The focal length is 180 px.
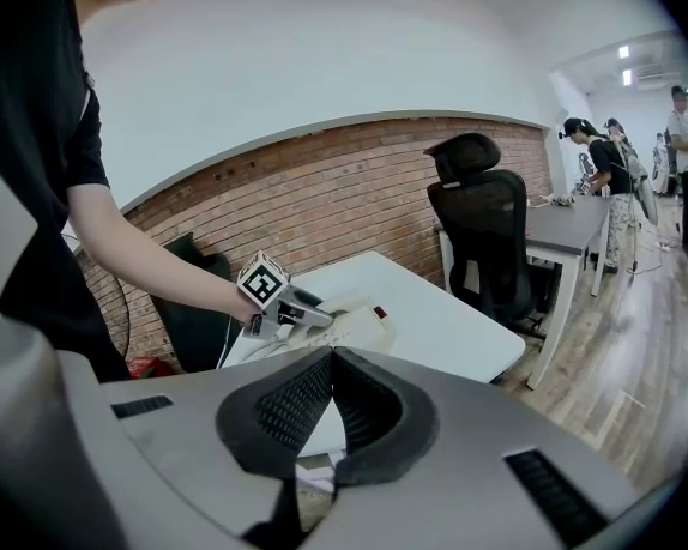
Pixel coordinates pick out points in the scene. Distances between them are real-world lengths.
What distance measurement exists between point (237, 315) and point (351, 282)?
1.444 feet

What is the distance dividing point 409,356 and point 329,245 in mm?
751

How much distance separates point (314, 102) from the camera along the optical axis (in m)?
0.63

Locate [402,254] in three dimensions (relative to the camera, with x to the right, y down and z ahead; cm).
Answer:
(35.4, -12.1, 107.7)

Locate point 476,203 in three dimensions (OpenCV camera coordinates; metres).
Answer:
(0.525, -0.271, 0.598)

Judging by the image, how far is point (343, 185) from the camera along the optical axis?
2.924 ft

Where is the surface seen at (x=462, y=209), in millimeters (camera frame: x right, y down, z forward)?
(516, -276, 685)

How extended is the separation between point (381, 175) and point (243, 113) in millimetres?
776

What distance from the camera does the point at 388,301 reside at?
49.3 centimetres

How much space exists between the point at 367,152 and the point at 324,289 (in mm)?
774

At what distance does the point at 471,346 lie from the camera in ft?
0.91

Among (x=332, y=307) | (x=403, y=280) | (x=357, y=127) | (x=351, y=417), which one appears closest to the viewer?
(x=351, y=417)

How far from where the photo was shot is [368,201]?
0.94 m

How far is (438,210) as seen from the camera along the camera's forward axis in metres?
0.85

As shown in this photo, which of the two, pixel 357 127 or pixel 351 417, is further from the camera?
pixel 357 127

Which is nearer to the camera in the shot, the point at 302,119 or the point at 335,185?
the point at 302,119

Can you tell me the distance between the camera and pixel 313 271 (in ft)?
3.04

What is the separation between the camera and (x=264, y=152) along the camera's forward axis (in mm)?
754

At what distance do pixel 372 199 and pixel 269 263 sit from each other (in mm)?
806

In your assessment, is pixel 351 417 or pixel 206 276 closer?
pixel 351 417

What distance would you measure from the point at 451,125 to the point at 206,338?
77.49 inches

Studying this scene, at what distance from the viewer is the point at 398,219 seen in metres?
1.01

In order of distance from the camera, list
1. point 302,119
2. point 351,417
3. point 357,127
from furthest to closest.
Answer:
point 357,127 → point 302,119 → point 351,417
